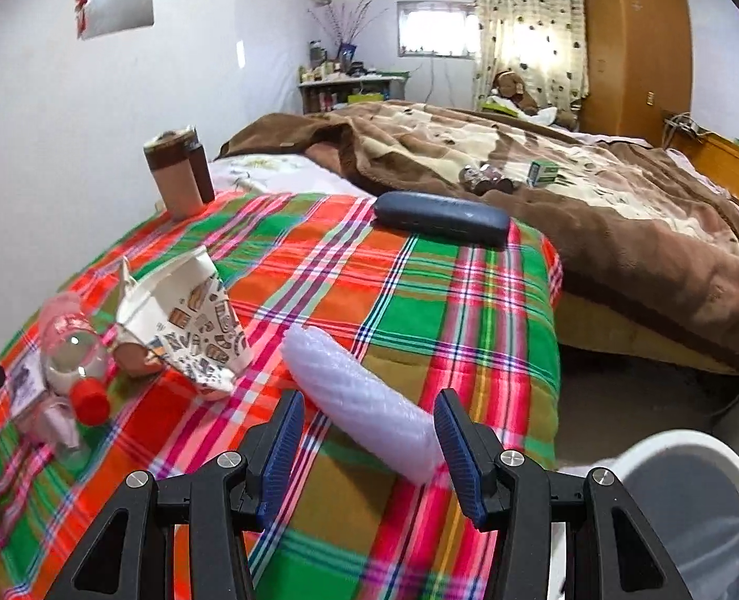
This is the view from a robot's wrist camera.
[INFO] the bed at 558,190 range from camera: 63.3 centimetres
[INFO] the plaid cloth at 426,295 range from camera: 25.1 centimetres
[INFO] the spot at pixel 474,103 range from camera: 208.7 centimetres
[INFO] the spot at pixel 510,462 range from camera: 7.3 centimetres
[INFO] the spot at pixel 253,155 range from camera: 78.9 centimetres
